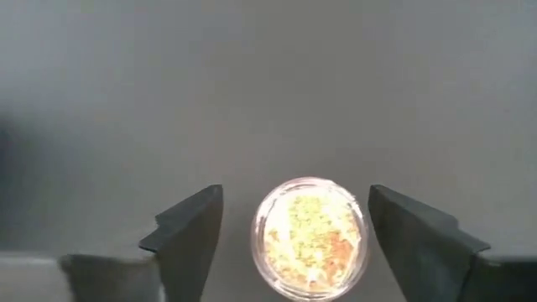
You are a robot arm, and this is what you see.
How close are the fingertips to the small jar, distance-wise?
0.026 meters
